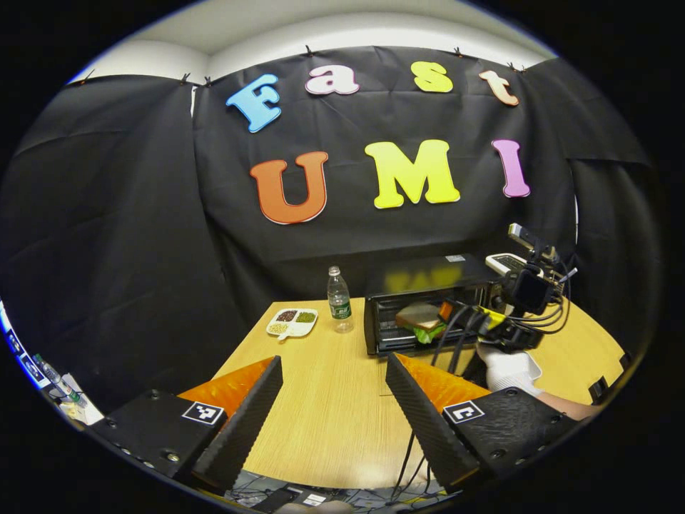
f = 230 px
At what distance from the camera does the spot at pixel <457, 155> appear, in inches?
29.5 inches
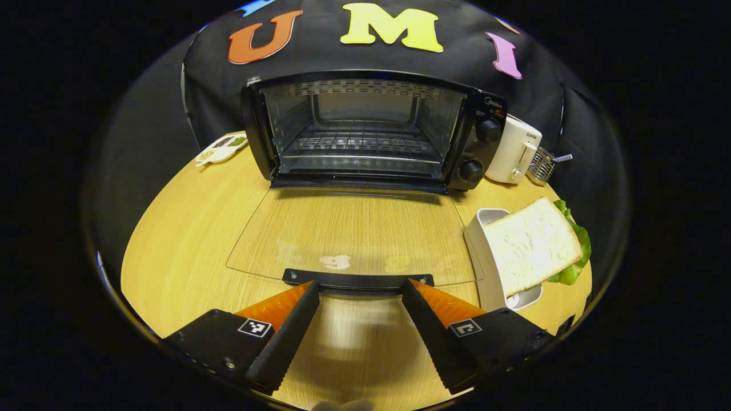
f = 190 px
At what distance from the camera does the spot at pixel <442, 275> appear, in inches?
6.9 inches
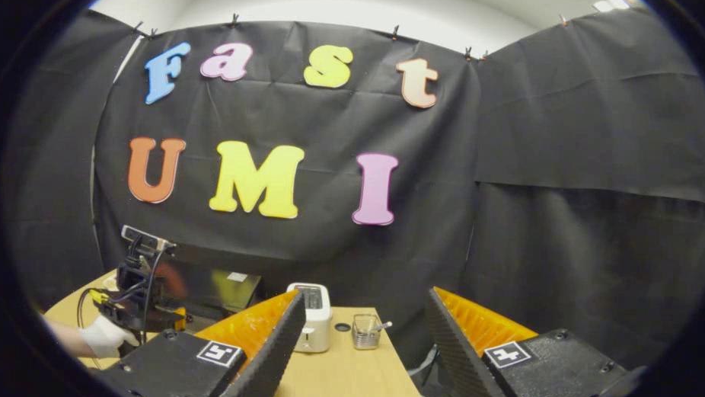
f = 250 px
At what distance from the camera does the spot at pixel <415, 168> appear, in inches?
37.0 inches
